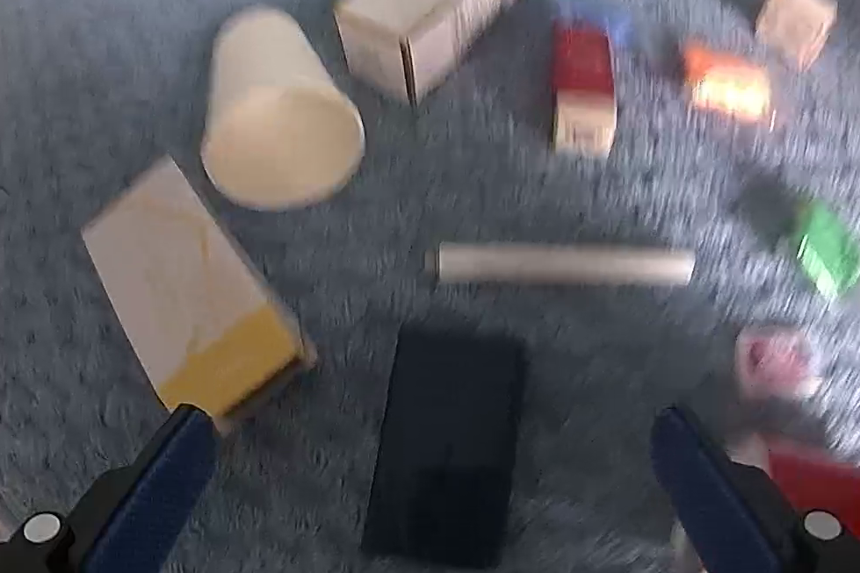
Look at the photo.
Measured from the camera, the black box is 18.0 cm away.
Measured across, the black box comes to 4.8 cm.
